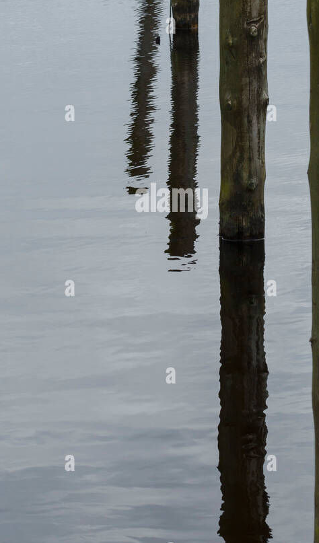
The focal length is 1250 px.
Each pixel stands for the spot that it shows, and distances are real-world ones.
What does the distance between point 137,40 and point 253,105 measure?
21.9 feet

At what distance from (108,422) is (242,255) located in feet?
7.51

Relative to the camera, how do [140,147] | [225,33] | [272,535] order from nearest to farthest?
[272,535]
[225,33]
[140,147]

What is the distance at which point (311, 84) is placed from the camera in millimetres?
4958

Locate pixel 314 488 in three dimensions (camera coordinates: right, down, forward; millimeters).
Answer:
(688, 963, 5569)

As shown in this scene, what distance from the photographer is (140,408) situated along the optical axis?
7.02 m

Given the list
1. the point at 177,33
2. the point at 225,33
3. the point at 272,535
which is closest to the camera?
the point at 272,535

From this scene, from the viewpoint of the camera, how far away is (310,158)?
5068 millimetres

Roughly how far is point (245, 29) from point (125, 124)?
3762 mm

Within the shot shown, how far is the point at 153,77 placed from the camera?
43.5 ft

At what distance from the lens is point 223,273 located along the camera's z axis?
28.3ft

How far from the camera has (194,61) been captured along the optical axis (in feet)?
45.4

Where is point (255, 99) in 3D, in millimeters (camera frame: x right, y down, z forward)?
(638, -1142, 8283)

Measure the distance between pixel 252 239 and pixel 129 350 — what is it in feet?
5.25

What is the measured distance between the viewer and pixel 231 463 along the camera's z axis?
648 cm

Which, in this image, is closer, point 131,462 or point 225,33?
point 131,462

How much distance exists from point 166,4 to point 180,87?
12.3ft

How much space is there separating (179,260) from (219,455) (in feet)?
8.33

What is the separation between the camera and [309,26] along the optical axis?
16.1 feet

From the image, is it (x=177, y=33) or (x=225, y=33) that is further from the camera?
(x=177, y=33)

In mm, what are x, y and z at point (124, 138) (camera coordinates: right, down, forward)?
(-324, -1214, 11425)

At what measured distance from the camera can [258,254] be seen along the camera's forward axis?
878 cm
